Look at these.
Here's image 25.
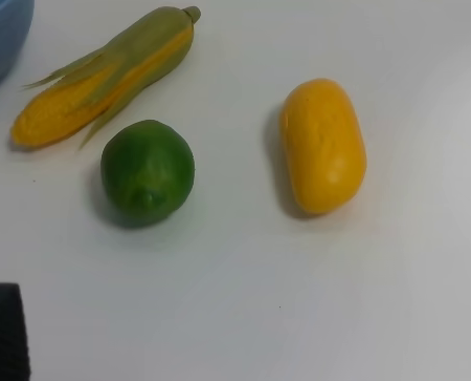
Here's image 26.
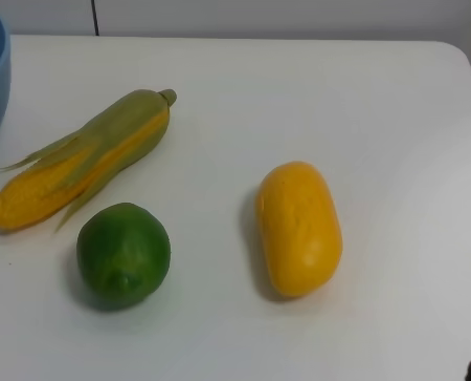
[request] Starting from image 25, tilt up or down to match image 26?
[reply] up
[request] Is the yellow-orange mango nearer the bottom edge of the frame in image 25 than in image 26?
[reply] no
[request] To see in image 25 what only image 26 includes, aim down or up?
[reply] up
